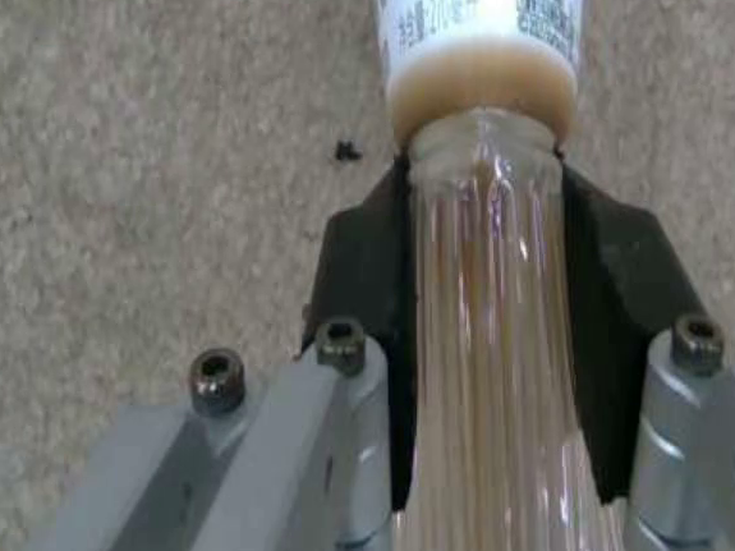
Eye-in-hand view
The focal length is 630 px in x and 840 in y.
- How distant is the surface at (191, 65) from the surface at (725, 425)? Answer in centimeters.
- 13.9 centimeters.
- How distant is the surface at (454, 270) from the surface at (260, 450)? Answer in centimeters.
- 5.1 centimeters.
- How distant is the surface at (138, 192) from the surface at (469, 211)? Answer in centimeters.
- 9.3 centimeters.
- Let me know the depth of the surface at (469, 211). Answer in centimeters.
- 11.1 centimeters.
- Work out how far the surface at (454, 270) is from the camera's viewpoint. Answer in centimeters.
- 11.1 centimeters.
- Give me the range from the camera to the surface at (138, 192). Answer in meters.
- 0.163 meters.
